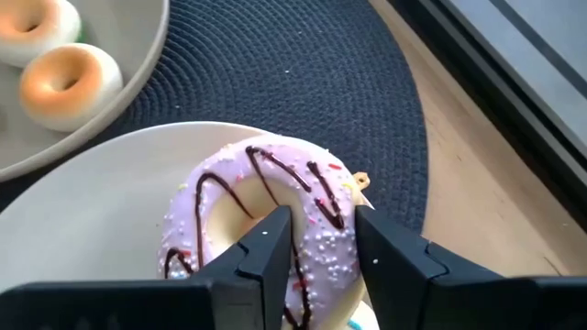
By how much does the camera's distance to the spot at pixel (x=496, y=38) exceed its distance to the spot at pixel (x=102, y=201)? Measure in centimeters.
Answer:
5.3 cm
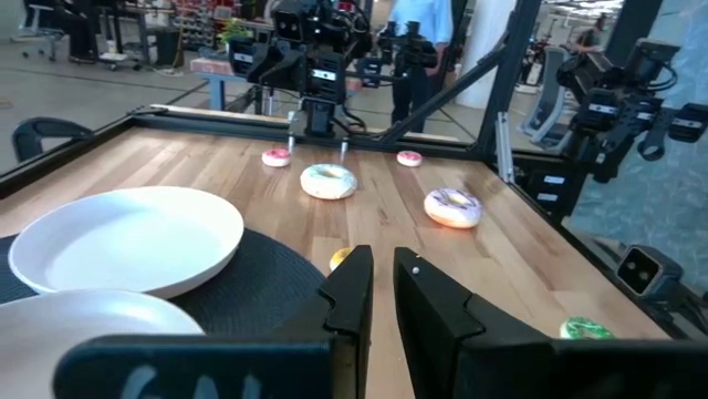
By how much does the camera's distance to the spot at pixel (x=407, y=192) exceed its distance to the spot at pixel (x=37, y=258)? Measure in centimeters.
Answer:
26.8 cm
